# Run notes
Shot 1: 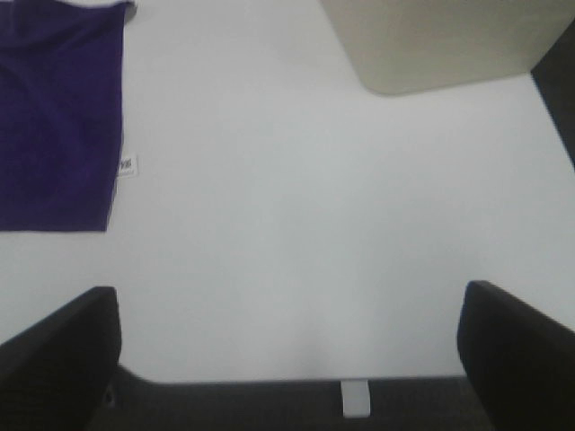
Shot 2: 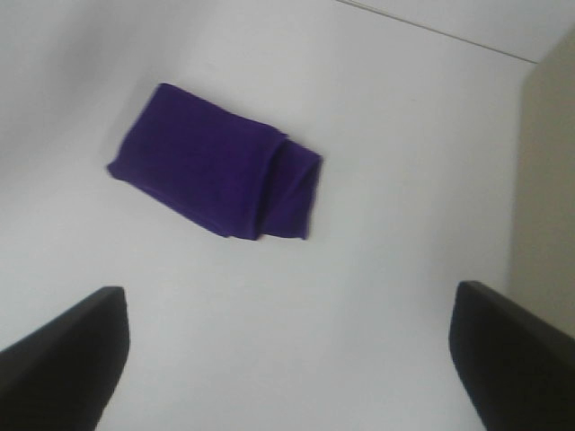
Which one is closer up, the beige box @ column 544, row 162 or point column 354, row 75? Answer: the beige box @ column 544, row 162
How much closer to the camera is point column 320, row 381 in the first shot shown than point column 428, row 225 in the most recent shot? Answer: 12.4 cm
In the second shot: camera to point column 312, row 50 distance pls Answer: roughly 50.3 cm
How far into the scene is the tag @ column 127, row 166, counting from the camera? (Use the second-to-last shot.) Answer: roughly 42.7 cm
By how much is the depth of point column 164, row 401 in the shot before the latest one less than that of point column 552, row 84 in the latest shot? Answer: 8.4 cm
